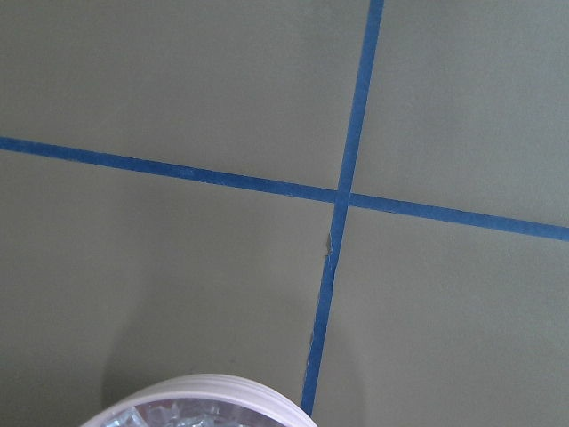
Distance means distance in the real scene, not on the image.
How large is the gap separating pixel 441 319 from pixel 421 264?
4.5 centimetres

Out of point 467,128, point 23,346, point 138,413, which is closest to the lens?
point 138,413

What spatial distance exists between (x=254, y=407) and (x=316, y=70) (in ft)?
0.766

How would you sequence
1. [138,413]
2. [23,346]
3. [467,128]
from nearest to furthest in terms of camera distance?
[138,413], [467,128], [23,346]

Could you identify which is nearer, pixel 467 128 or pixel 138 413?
pixel 138 413

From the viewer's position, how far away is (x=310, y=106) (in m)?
0.312

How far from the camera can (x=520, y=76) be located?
30.5 cm

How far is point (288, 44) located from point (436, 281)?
21.2 cm

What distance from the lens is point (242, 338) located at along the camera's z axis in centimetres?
32.1

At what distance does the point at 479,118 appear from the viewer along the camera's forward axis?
307 mm

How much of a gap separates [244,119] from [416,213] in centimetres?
14.9

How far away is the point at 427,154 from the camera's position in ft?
1.016

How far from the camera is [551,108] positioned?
30.5cm

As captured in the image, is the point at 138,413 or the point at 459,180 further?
the point at 459,180

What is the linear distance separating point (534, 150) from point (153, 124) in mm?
289

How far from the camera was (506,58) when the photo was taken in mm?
304

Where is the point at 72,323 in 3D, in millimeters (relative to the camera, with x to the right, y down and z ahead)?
(-170, 88, 327)

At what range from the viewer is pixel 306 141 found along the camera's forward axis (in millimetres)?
313

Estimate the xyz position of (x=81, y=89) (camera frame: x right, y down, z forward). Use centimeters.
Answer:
(-15.9, -9.5, 31.9)

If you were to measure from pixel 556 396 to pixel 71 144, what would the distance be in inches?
16.60

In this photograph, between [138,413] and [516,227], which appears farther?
[516,227]

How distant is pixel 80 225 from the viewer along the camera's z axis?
1.061 ft

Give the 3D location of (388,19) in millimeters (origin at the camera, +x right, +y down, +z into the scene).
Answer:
(76, -144, 307)
